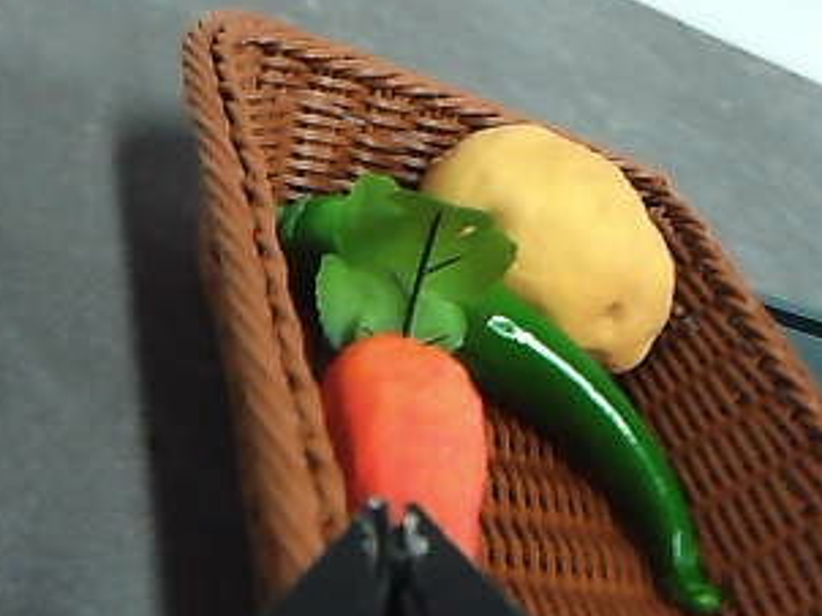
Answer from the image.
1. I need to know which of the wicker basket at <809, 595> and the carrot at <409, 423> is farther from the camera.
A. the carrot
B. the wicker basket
B
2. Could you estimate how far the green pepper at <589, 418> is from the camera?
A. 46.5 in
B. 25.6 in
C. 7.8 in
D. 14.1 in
D
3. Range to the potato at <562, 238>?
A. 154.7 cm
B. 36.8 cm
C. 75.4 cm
B
